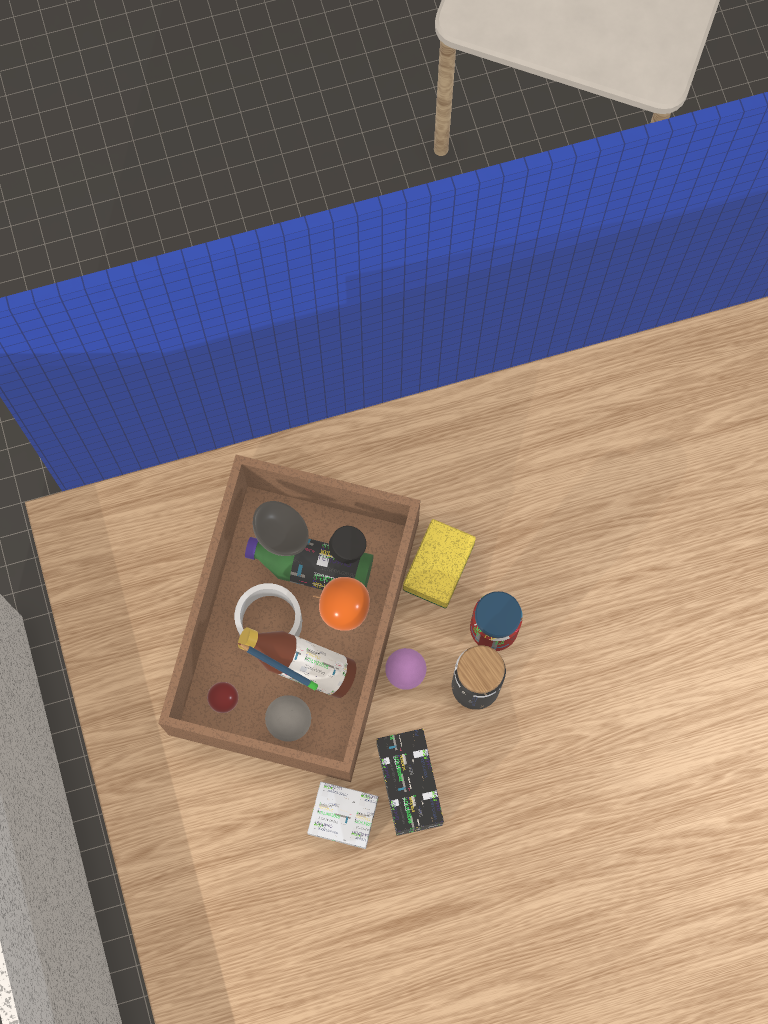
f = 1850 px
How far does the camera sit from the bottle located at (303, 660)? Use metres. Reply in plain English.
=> Along the camera's viewing axis, the bottle located at (303, 660) is 2.48 m out.
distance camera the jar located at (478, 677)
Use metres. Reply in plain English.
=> The distance from the camera to the jar located at (478, 677) comes out to 2.41 m.
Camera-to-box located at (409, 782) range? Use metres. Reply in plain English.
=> The distance from the camera to the box located at (409, 782) comes out to 2.46 m.
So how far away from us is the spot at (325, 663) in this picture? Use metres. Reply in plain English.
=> The camera is separated from the spot at (325, 663) by 2.49 m.
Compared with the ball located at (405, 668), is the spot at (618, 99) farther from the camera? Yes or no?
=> yes
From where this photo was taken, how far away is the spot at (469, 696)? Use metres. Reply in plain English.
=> The distance from the camera to the spot at (469, 696) comes out to 2.45 m.
